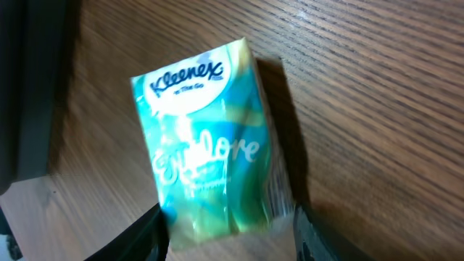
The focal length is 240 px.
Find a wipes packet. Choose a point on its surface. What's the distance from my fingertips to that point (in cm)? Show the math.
Where the fingertips would meet: pixel (230, 214), depth ≈ 9.5 cm
Wipes packet: pixel (221, 177), depth ≈ 8.1 cm
Forward = object depth − fingertip depth = 8.1 − 9.5 = -1.4 cm
Right of the fingertips ≈ -0.3 cm
Down from the fingertips ≈ -1.8 cm
Straight-line distance = √(forward² + right² + down²) = √((-1.4)² + (-0.3)² + (-1.8)²) = 2.3 cm
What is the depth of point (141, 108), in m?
0.090
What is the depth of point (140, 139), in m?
0.165
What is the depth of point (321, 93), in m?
0.096
